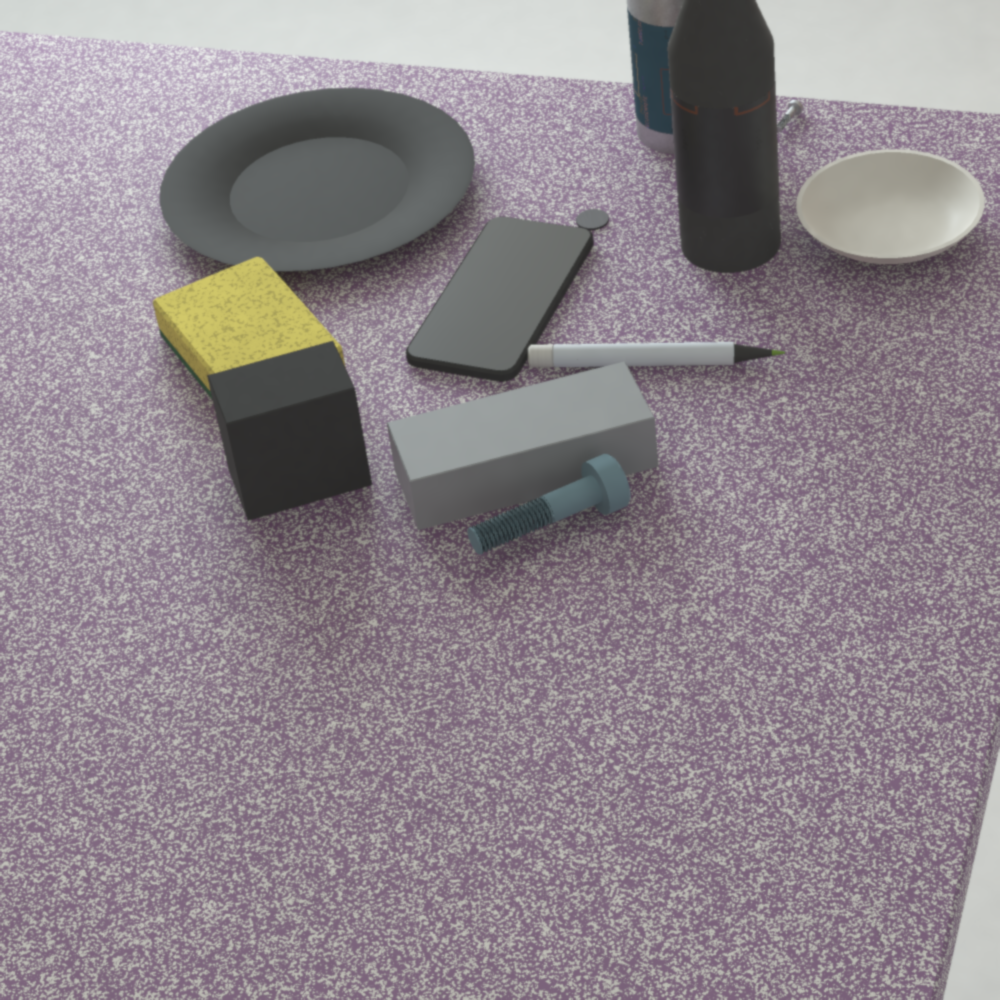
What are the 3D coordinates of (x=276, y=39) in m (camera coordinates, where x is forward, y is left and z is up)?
(3.524, 0.309, 0.637)

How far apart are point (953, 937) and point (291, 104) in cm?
77.2

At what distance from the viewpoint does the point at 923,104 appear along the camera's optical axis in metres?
3.25

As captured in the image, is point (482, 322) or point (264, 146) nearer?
point (482, 322)

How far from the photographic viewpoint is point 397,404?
144.7 cm

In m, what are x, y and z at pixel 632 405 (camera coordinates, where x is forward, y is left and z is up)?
(1.369, -0.071, 0.051)

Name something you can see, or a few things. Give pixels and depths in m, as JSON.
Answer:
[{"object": "bolt", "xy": [557, 505], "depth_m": 1.338}, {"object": "marker", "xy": [645, 354], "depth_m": 1.441}]

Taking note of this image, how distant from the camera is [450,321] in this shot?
1486 millimetres

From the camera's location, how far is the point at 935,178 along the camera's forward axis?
153.4 cm

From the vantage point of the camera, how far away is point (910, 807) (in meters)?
1.19

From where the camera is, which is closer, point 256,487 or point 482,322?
point 256,487

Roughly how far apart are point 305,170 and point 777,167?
32.0 cm

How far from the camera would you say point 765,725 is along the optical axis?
123.5 centimetres

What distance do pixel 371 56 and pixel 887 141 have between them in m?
1.96

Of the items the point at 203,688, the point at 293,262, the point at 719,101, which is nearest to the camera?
the point at 203,688

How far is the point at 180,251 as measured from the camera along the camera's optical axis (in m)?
1.58

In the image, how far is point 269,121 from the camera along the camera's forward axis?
1.66 m

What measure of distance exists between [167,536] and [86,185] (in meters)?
0.36
